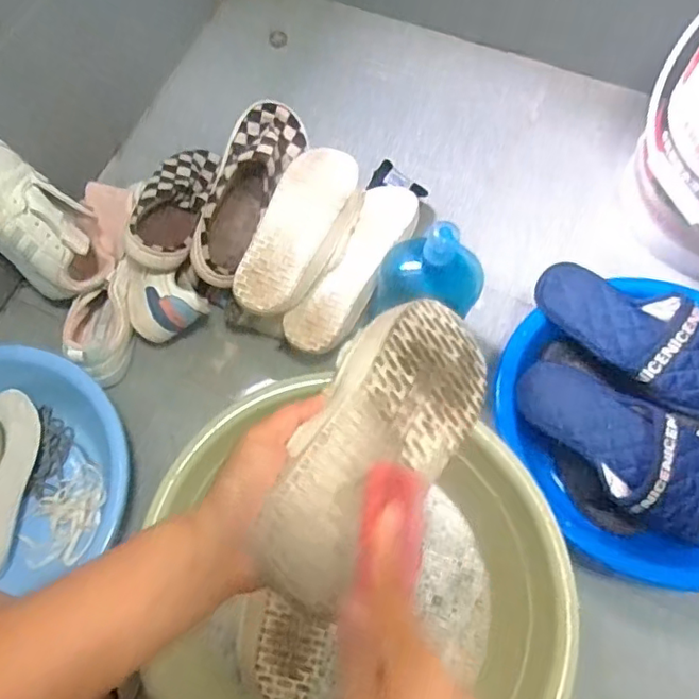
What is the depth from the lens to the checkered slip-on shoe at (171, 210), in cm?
88.2
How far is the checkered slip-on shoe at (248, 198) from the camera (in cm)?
83.0
